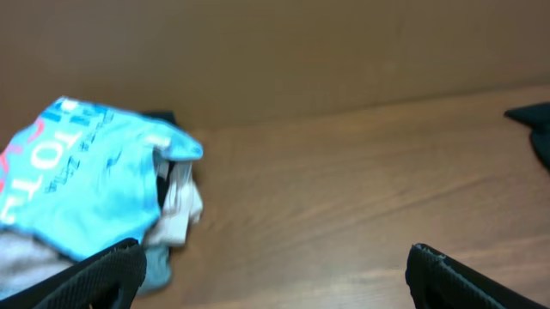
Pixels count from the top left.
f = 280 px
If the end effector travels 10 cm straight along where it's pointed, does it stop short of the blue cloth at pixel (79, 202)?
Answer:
Yes.
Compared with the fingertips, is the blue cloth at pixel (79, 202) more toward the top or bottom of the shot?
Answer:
Top.
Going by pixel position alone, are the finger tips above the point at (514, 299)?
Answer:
Yes.
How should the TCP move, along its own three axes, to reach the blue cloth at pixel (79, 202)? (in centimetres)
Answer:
23.7 left, 12.5 down, 20.3 forward
